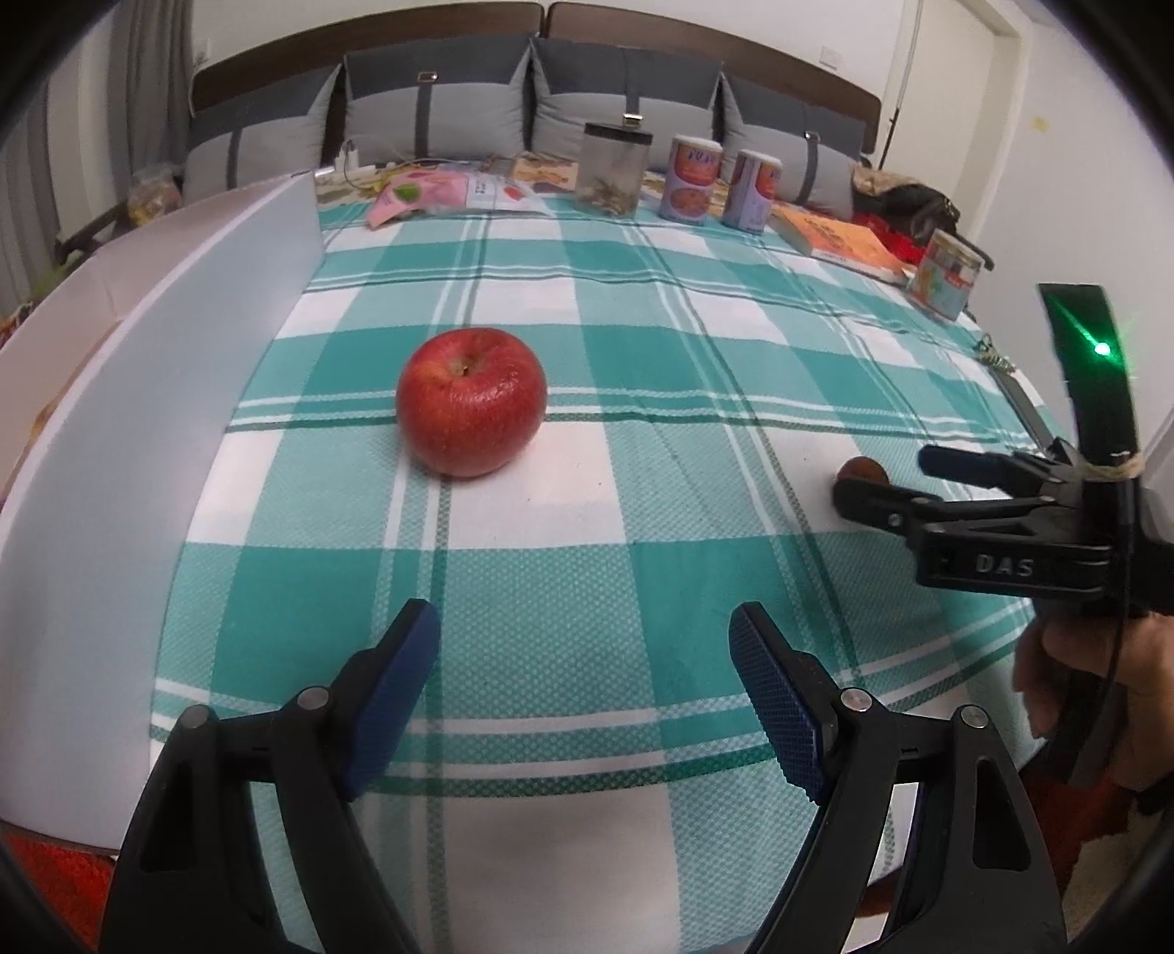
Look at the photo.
What's the red apple @ (470, 392)'s width? Answer in centimetres. Just the number.
=> 6.4
Please tell me the depth of the green-and-white checked cloth as seen from the camera. Answer in centimetres. Just the number.
=> 12.7
Depth reading at the black lid? Answer in centimetres. Just the number.
=> 41.0
Measure the straight-line distance from the orange book @ (829, 240) to the green-and-white checked cloth @ (585, 789). Answer in centimetres. Just the number.
=> 71.0
